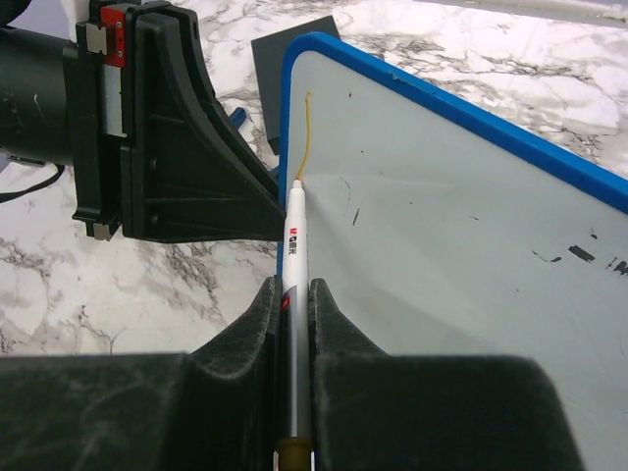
Input: From the camera's point of view, is the surface at [334, 426] more than 7 cm away?
[1] Yes
[2] No
Output: [2]
Input: Tell me the distance from the viewpoint to the surface at [461, 114].
[1] 12 cm
[2] 6 cm
[3] 23 cm
Output: [1]
Input: quick q: the surface at [609, 452] under 5 cm from the cam?
[1] No
[2] Yes
Output: [1]
Input: Kindly provide the distance between the surface at [334, 426] and the surface at [226, 225].
[1] 9 cm
[2] 18 cm
Output: [2]
Input: More than 51 cm between the camera and the surface at [53, 313]?
[1] Yes
[2] No
Output: [2]
Input: Is the surface at [560, 19] nearer to the camera than the surface at [154, 314], or the other way round?
[1] the surface at [560, 19]
[2] the surface at [154, 314]
Output: [2]
Input: Tell me how far into the scene the surface at [226, 225] sits, measured from the camera.
[1] 11 cm
[2] 20 cm
[3] 37 cm
Output: [2]
